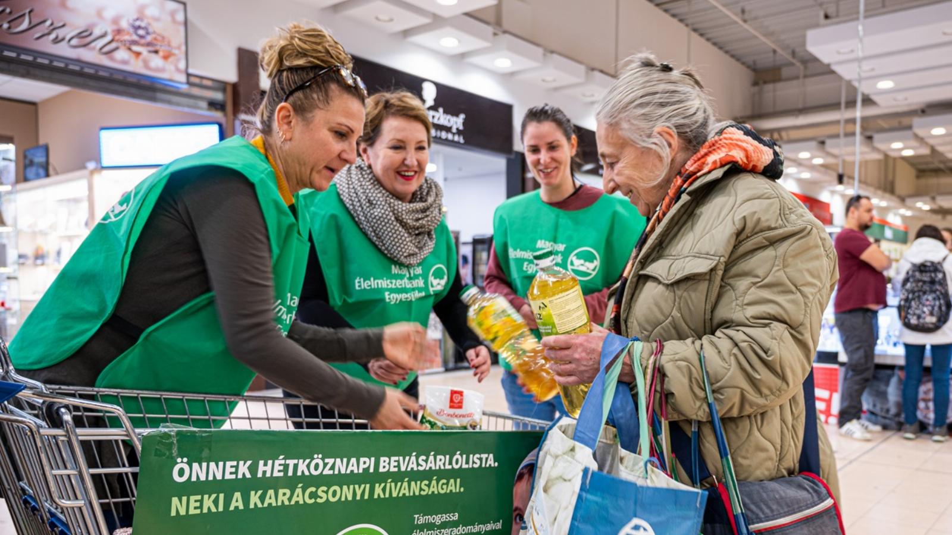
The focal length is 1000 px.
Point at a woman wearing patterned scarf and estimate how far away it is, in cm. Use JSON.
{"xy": [710, 275], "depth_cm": 148.1}
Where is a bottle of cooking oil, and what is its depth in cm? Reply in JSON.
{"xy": [559, 313], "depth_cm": 161.4}
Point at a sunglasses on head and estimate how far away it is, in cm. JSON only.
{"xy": [332, 69], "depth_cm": 169.7}
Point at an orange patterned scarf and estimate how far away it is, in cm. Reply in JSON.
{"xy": [697, 167], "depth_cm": 155.8}
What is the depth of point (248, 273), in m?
1.478
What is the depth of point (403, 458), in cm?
148.3
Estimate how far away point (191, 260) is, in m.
1.528
